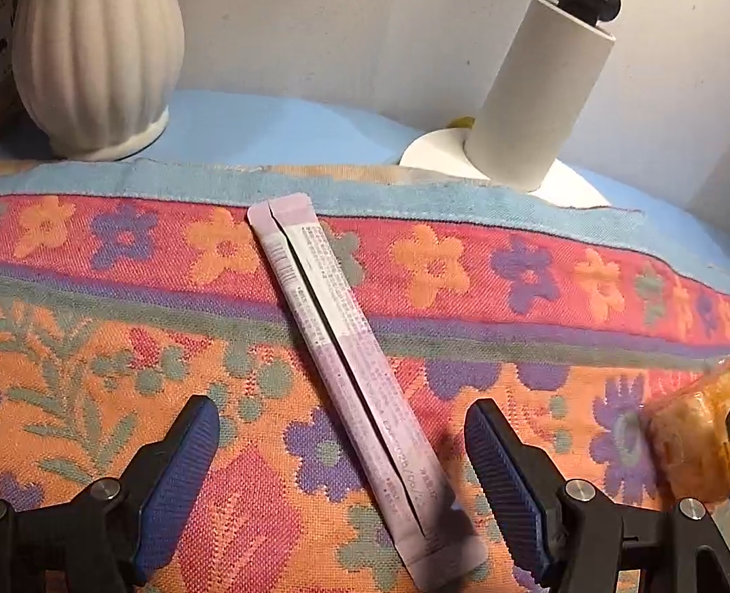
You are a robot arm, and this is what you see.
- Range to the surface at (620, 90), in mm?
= 237
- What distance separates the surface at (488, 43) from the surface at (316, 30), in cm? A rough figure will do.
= 11
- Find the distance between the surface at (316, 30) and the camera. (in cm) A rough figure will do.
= 21
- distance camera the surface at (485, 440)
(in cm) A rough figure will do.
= 10
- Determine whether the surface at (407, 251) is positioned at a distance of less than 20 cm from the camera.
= Yep
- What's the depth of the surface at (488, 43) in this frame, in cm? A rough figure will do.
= 22
